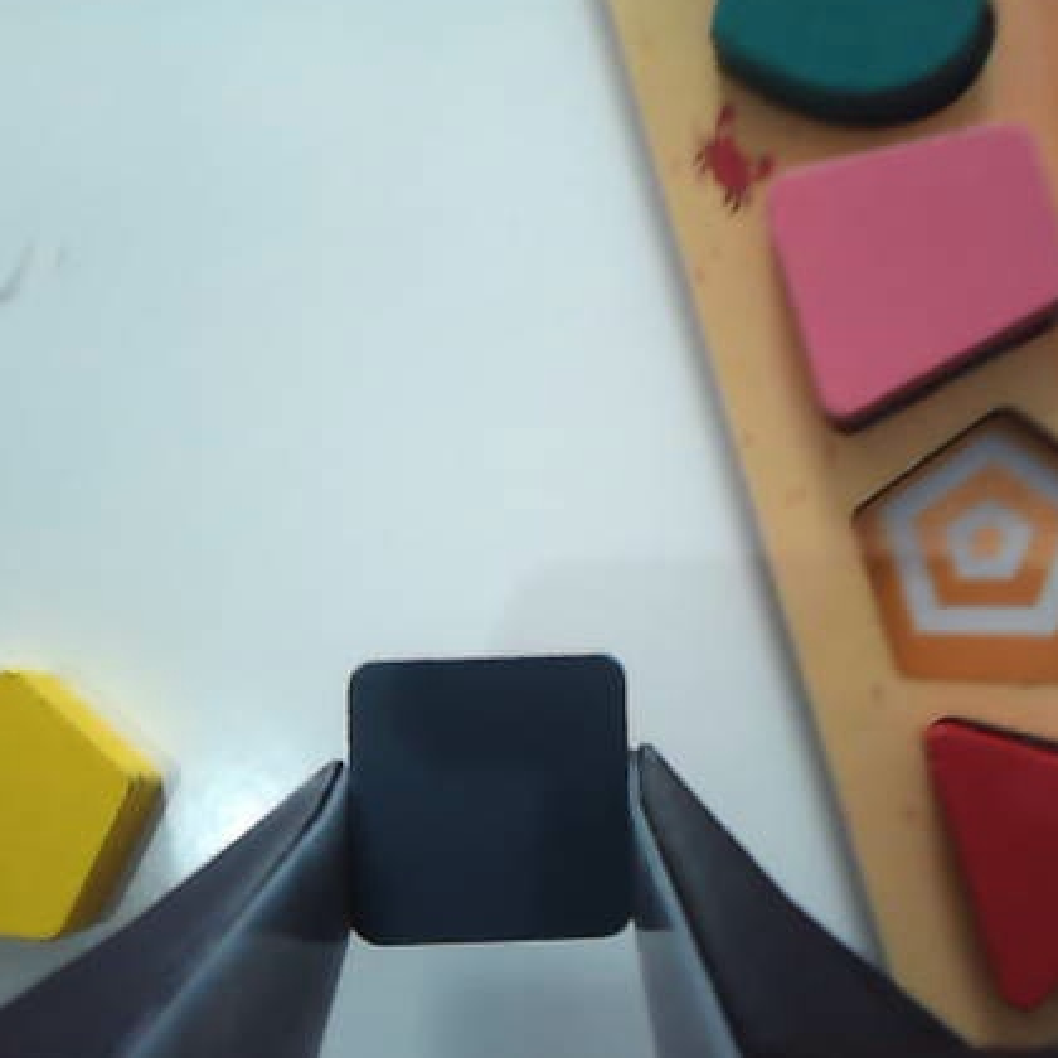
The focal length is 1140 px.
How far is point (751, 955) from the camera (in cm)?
7.8
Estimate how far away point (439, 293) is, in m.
0.164
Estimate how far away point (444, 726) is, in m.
0.128
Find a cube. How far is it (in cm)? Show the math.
Location: (489, 797)
Opposite edges: (484, 661), (492, 940)
Size in pixels = √((492 − 484)² + (940 − 661)²) = 279 px
Real size ≈ 3.1 cm
Distance = focal length × real size / size in pixels = 1140 × 3.1 / 279 = 12.7 cm
